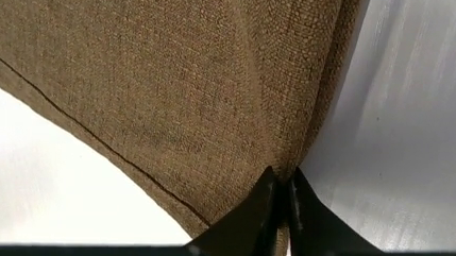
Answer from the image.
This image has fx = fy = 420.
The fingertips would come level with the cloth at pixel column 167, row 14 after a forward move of 2 inches.
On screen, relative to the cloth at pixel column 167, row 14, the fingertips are lower.
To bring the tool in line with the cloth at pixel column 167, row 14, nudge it left.
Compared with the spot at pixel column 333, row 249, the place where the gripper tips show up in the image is higher.
